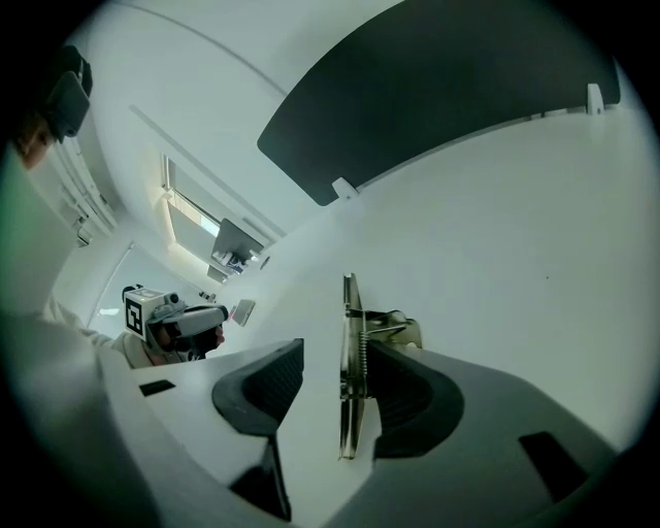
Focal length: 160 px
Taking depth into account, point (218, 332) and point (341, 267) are 24.4 cm apart.
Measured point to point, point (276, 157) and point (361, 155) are 20.2 cm apart.
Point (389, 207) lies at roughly 25.2 cm from the camera.
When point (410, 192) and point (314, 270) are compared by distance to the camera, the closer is point (410, 192).
